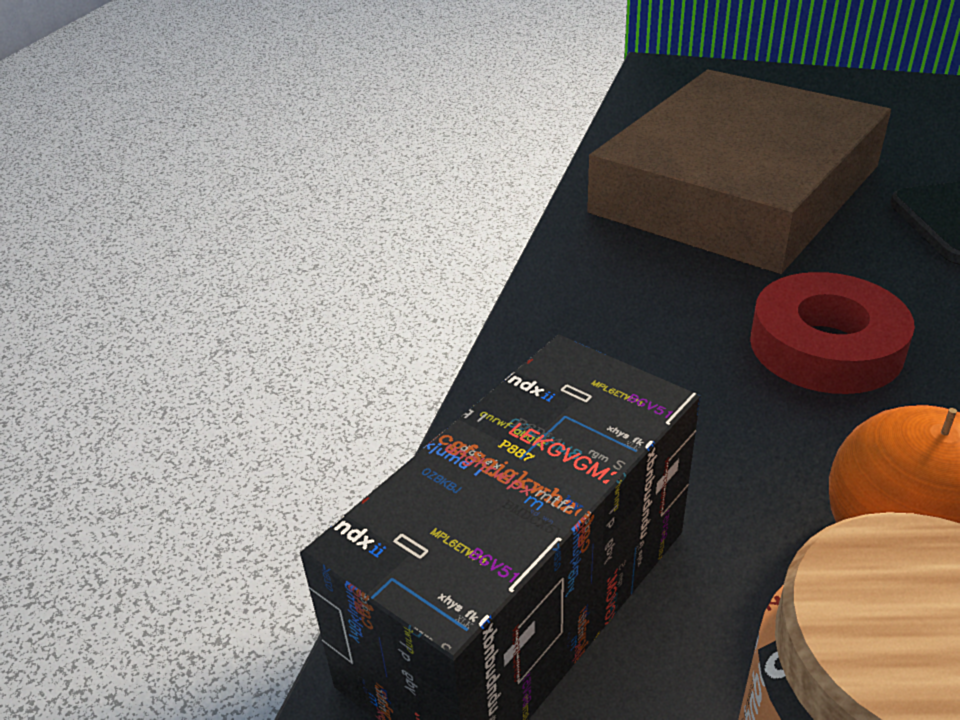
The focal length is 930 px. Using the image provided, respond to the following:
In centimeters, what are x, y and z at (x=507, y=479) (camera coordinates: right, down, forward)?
(0.9, 3.7, 28.8)

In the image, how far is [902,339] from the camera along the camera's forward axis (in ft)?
1.365

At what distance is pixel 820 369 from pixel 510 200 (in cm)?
156.0

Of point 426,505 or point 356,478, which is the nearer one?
point 426,505

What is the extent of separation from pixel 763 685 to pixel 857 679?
2.7cm

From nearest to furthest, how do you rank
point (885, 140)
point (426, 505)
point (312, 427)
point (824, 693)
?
point (824, 693) → point (426, 505) → point (885, 140) → point (312, 427)

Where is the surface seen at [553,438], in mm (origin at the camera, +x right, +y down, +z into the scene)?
(24, 25, 301)

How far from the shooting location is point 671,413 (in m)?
0.308

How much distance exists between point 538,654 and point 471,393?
16.4 centimetres

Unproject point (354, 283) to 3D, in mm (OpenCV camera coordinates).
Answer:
(-232, -141, 1718)

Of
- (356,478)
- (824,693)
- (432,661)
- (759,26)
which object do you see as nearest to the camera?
(824,693)

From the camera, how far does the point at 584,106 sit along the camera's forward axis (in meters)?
2.283

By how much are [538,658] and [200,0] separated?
10.543 ft

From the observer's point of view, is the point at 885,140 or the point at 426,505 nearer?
the point at 426,505

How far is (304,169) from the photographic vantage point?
2.087m

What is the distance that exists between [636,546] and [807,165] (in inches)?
11.02

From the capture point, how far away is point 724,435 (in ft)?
1.315

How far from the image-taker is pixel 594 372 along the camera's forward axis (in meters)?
0.326

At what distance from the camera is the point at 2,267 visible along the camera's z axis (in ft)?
5.968

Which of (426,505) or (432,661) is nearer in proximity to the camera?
(432,661)

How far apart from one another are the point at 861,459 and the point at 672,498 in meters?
0.066

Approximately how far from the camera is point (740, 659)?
1.036ft

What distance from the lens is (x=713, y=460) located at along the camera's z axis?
1.277 feet
